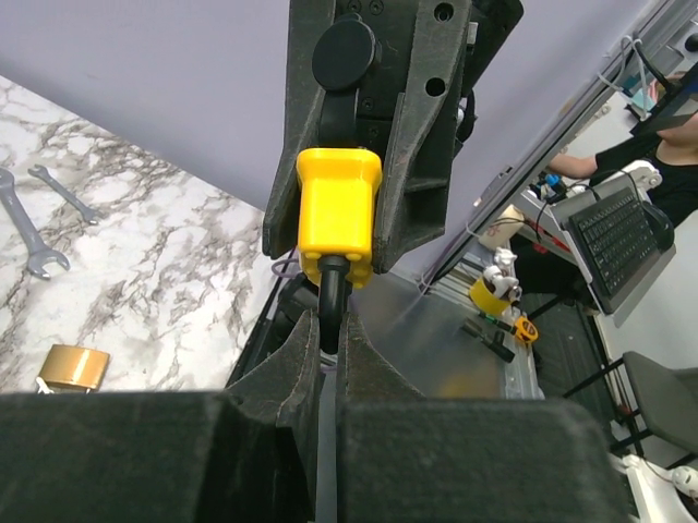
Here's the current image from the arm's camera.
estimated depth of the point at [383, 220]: 135 mm
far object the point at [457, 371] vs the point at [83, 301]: the point at [457, 371]
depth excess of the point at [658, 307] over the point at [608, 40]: 1740 mm
